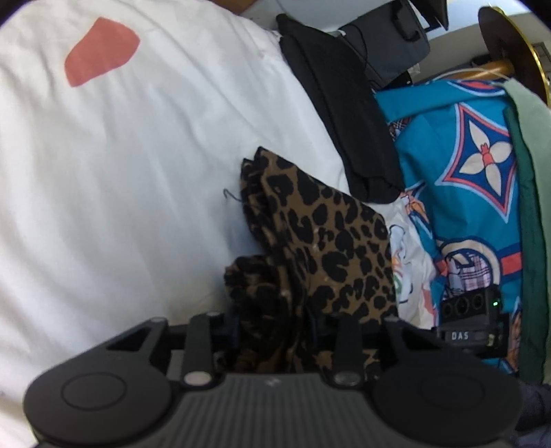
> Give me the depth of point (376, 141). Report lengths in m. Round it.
0.32
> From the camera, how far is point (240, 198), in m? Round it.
0.16
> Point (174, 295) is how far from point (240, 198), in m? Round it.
0.07
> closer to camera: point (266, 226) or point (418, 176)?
point (266, 226)
